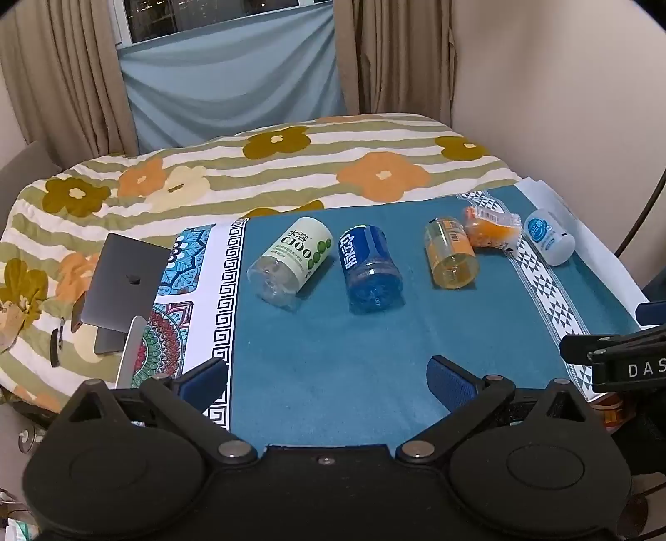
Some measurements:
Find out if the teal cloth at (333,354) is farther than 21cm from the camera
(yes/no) Yes.
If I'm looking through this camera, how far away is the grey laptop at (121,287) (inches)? 23.4
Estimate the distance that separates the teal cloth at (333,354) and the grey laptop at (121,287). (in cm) 54.4
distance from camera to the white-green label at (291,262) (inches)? 13.9
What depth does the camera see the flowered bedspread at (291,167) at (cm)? 97.7
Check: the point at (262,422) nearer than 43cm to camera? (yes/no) Yes.
